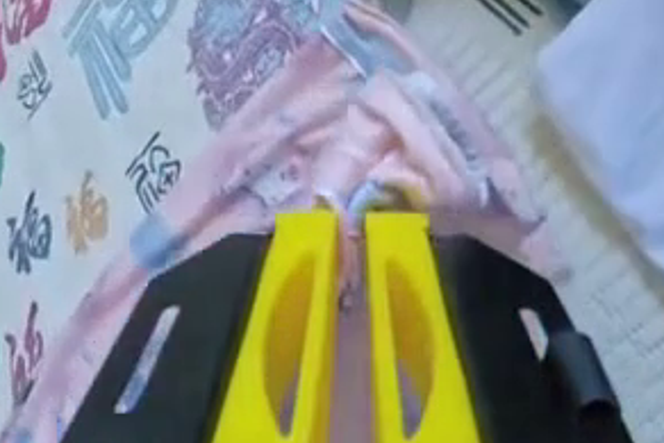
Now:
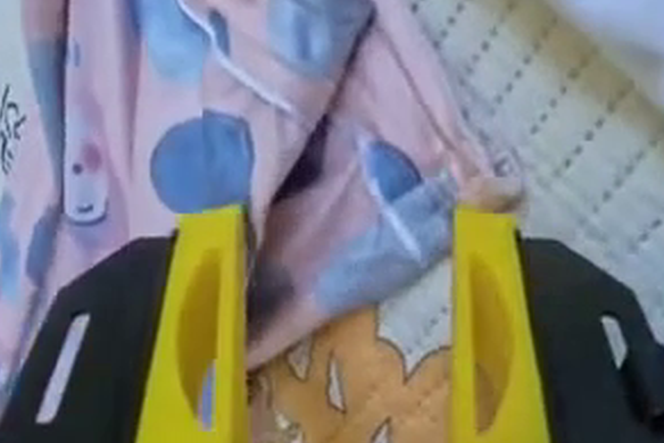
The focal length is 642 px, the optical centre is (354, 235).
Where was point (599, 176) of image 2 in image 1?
[604, 274]
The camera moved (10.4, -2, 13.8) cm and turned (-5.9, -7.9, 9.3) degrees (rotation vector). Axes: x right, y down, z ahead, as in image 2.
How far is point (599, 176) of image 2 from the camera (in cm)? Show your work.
Match in image 1: (604, 274)
Lens distortion: too large to triangulate
Depth by eye ≈ 13.9 cm
